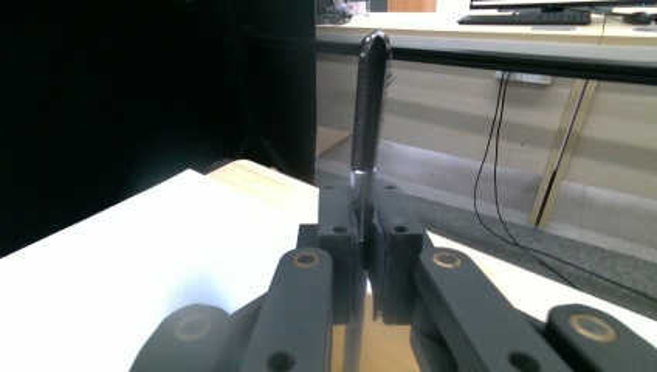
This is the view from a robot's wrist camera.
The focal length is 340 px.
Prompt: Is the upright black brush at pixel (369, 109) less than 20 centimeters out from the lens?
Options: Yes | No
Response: Yes

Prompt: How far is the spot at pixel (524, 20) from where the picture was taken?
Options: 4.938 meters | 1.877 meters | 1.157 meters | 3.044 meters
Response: 1.157 meters

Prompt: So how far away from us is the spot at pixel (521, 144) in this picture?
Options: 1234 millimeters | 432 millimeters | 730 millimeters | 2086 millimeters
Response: 1234 millimeters

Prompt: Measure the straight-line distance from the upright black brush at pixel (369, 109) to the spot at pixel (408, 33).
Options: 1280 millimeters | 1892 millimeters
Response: 1280 millimeters

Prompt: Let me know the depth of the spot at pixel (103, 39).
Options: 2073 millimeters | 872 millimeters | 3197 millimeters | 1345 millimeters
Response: 872 millimeters

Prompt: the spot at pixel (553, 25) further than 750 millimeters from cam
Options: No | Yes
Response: Yes

